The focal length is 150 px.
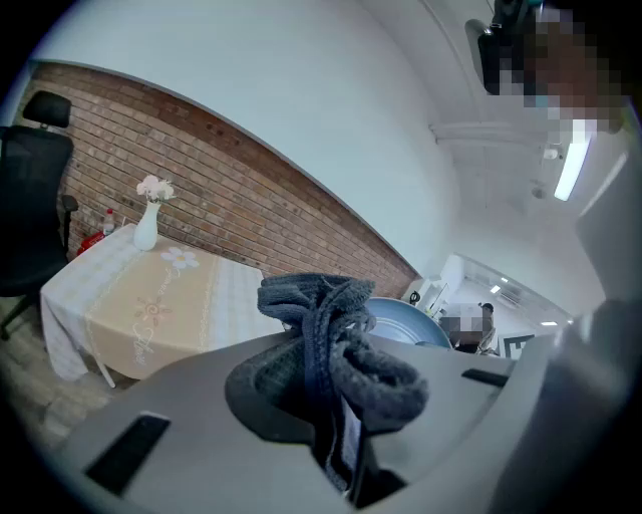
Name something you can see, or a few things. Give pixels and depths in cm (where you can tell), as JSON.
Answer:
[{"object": "blue plate", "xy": [409, 324], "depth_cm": 23.4}, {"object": "cloth-covered worktop", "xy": [150, 300]}, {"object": "bunched dark grey cloth", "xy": [330, 341]}, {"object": "white vase", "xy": [146, 230]}]

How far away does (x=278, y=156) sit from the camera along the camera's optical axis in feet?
2.875

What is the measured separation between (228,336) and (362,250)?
144.9 cm

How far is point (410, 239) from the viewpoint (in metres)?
1.760

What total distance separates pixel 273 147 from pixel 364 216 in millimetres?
870

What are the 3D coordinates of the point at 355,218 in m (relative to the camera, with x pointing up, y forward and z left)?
(0.355, 1.397, -0.322)

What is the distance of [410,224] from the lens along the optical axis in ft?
5.393

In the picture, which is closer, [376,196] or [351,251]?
[376,196]

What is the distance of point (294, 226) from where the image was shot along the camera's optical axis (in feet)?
3.743

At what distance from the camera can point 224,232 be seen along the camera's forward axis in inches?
35.74

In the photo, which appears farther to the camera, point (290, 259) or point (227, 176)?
point (290, 259)

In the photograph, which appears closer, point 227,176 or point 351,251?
point 227,176

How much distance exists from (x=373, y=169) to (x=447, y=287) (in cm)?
391.5

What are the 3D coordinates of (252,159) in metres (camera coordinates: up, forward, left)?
(0.611, 0.815, 0.437)

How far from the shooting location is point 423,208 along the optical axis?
65.87 inches

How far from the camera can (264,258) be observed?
1.123m

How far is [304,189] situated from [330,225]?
385 mm

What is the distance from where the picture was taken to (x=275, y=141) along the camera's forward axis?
28.51 inches
